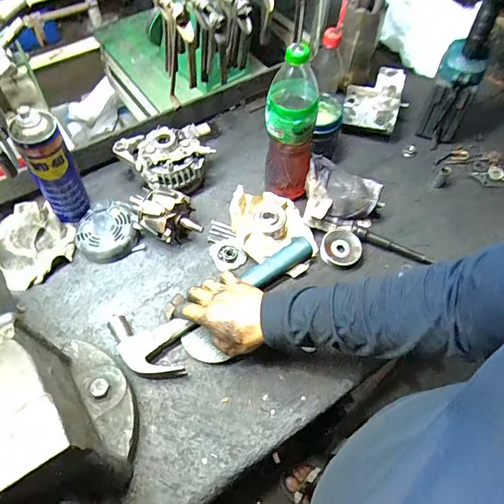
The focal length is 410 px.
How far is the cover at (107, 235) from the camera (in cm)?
68.7
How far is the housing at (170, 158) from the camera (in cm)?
71.6
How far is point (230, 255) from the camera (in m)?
0.68
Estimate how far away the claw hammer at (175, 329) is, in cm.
62.2
